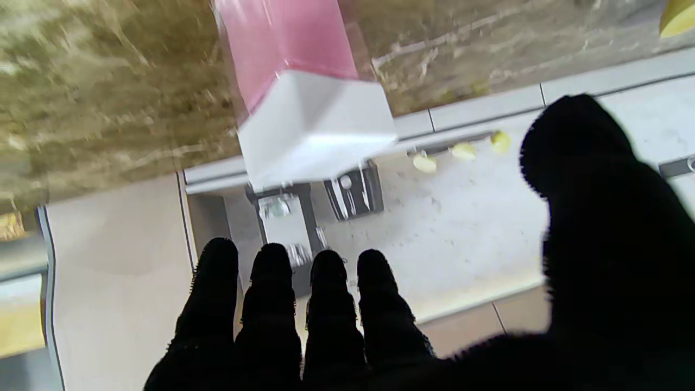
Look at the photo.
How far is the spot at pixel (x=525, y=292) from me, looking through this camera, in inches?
Maybe 21.8 inches.
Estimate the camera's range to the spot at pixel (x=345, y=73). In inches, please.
5.4 inches.
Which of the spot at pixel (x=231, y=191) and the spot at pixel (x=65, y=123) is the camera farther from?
That would be the spot at pixel (x=231, y=191).
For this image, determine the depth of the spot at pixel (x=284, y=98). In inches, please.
4.8 inches, roughly.
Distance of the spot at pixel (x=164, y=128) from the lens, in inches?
13.2 inches or so.
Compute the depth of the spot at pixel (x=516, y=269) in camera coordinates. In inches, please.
I'd estimate 22.3 inches.
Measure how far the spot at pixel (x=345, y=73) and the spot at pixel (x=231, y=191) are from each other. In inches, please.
~18.4 inches
